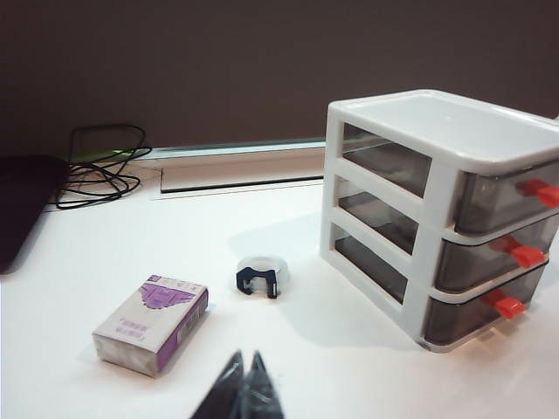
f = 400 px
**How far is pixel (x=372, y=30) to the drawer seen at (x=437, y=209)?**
17.7 inches

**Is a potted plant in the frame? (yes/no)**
No

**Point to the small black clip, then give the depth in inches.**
(x=258, y=278), 14.1 inches

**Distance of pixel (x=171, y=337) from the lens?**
11.3 inches

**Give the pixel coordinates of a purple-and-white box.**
(x=154, y=323)

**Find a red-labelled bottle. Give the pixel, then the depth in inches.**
This photo doesn't show any red-labelled bottle.

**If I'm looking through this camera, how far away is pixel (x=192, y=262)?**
16.0 inches

